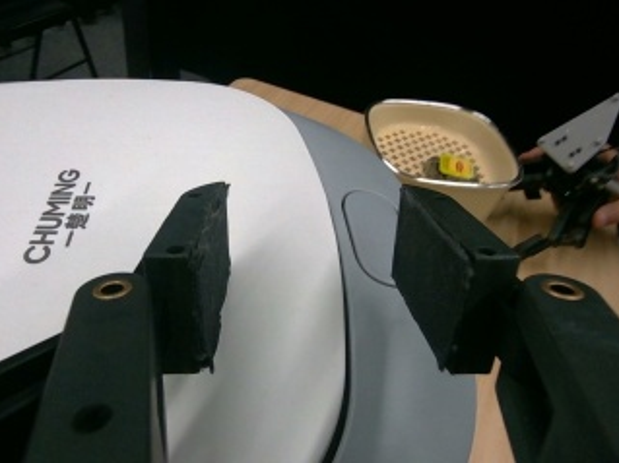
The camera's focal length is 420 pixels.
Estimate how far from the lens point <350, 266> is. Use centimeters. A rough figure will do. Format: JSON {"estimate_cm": 12}
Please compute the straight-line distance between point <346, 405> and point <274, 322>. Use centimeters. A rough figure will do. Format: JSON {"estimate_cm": 3}
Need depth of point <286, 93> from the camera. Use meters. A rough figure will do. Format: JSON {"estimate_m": 0.70}
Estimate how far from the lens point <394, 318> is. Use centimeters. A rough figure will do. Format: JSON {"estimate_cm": 11}
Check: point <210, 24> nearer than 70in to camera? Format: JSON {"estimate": true}
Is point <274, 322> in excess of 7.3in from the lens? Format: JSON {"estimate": false}
